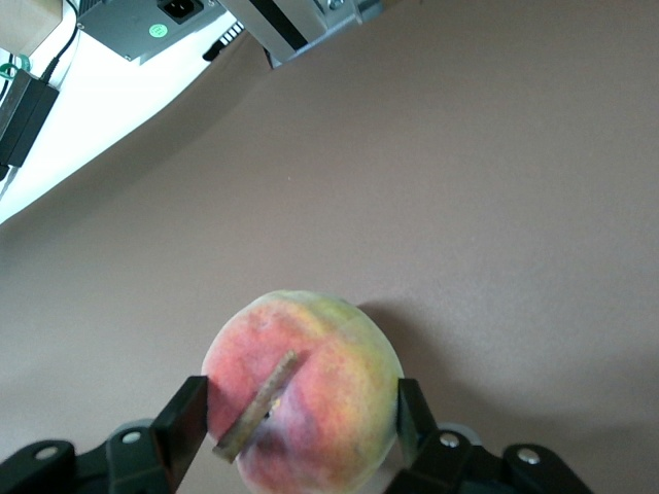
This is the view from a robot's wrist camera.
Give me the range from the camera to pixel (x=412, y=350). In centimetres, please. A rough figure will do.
19 centimetres
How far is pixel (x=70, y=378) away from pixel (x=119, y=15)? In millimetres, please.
309 millimetres
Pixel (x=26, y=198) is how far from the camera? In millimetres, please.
443 millimetres
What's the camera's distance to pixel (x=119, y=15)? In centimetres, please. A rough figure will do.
34 centimetres
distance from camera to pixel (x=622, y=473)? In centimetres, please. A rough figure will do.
15 centimetres
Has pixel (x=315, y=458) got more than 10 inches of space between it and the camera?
No
